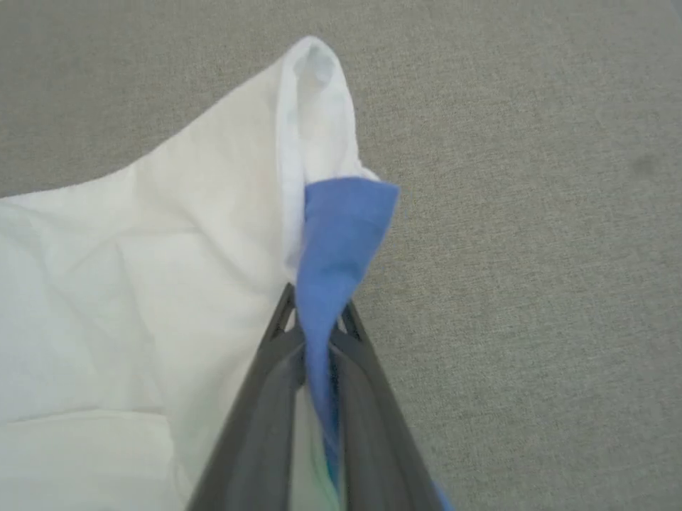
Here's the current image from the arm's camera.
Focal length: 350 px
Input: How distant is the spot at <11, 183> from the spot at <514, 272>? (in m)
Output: 0.293 m
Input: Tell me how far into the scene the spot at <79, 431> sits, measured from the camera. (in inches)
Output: 6.4 in
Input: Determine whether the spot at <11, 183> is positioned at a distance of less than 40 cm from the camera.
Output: yes
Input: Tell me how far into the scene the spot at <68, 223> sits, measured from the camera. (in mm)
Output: 181 mm
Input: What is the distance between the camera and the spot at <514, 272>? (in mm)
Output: 182 mm
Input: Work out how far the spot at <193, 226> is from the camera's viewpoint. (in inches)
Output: 6.8 in
